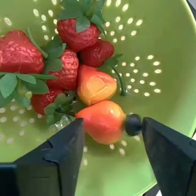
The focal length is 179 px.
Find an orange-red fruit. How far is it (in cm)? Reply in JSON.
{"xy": [101, 121], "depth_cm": 12.1}
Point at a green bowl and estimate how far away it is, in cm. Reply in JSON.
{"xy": [172, 82], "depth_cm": 13.2}
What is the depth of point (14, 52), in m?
0.10
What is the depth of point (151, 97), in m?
0.15
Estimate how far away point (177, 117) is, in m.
0.12
